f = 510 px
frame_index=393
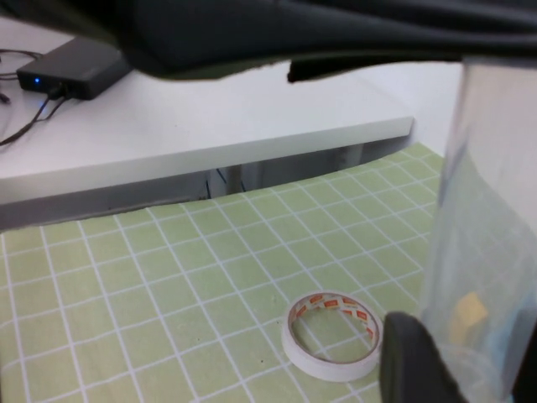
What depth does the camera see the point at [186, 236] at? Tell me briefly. Depth: 55.8 centimetres.
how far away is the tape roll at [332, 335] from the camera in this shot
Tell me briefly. Roughly 45.9 centimetres.
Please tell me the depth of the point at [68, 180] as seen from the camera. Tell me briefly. Maybe 58.9 centimetres.
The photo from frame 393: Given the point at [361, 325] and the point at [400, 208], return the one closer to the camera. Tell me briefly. The point at [361, 325], I think.
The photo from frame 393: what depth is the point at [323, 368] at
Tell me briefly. About 42.0 centimetres from the camera.
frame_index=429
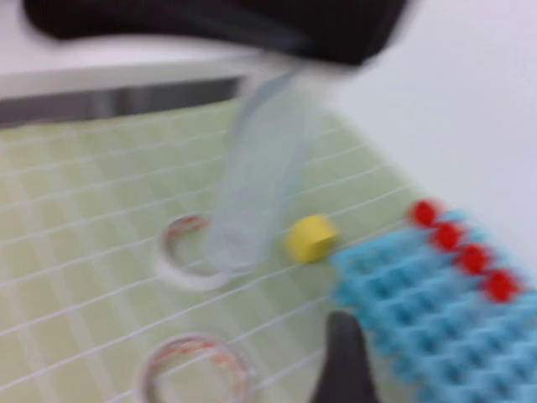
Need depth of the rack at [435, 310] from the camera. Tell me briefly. Roughly 49.2 centimetres.
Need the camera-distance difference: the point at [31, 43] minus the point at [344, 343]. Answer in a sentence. The point at [31, 43] sits 57.2 centimetres further back.
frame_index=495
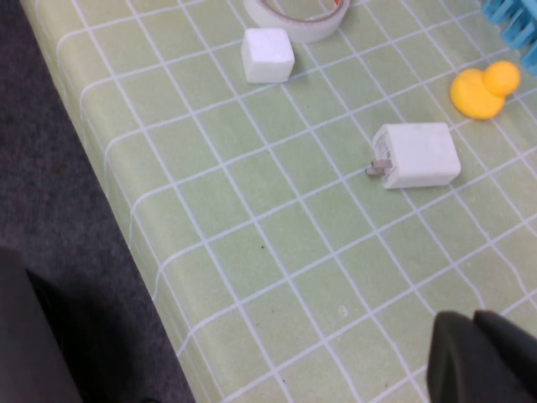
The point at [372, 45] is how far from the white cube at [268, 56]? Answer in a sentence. My estimate is 11.1 centimetres.
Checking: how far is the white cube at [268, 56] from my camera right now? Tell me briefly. About 38.0 centimetres.
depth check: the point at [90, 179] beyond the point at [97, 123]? yes
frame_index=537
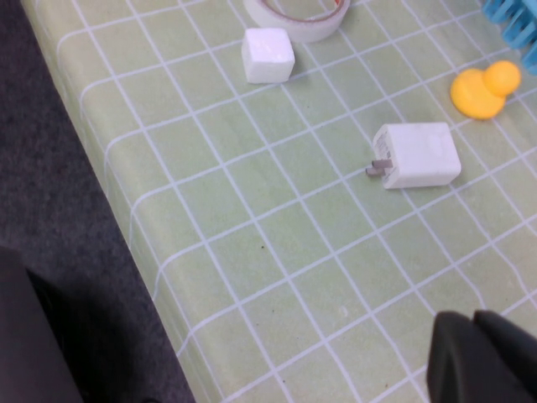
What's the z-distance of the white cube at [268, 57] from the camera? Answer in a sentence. It's roughly 38.0 centimetres from the lens.
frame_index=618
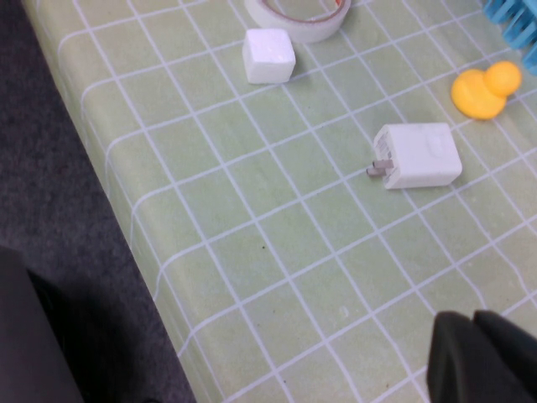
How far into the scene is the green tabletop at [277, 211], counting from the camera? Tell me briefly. Depth: 36.0 centimetres.
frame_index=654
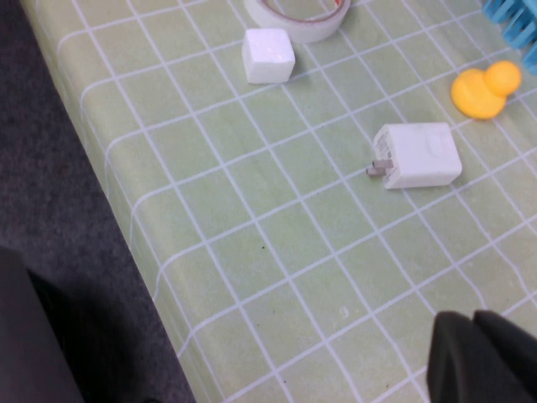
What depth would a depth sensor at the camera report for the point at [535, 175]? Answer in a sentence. It's roughly 42.1 centimetres from the lens.
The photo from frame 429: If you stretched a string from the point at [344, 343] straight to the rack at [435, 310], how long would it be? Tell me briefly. Roughly 43.0 centimetres.
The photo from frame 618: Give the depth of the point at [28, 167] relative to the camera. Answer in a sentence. Its depth is about 87.4 centimetres.
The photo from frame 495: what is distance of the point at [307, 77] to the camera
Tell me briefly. Roughly 41.2 centimetres.
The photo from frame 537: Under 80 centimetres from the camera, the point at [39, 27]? yes
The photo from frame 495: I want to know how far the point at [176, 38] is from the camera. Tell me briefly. Roughly 40.0 centimetres.
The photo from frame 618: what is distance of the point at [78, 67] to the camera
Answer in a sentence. The camera is 37.4 centimetres from the point at [78, 67].
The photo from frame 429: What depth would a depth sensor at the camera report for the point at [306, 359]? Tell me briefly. 47.3 centimetres, roughly.
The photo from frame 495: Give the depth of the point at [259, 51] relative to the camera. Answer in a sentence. It's 37.9 centimetres away.
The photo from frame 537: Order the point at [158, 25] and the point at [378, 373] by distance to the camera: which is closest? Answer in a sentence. The point at [378, 373] is nearer the lens.
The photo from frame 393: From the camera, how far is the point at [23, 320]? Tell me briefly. About 45.5 centimetres from the camera.
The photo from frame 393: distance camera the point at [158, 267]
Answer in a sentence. That's 51.7 centimetres.
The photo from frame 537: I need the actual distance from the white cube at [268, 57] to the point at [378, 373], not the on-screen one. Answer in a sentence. It's about 23.6 centimetres.
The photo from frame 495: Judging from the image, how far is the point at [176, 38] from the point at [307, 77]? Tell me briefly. Looks like 10.8 centimetres.
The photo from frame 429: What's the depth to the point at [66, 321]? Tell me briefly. Approximately 44.3 centimetres.
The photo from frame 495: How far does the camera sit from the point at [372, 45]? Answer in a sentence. The camera is 44.0 centimetres from the point at [372, 45].
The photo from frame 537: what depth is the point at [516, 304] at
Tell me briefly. Approximately 37.2 centimetres.
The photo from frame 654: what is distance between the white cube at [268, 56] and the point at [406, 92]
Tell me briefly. Close to 12.5 centimetres.
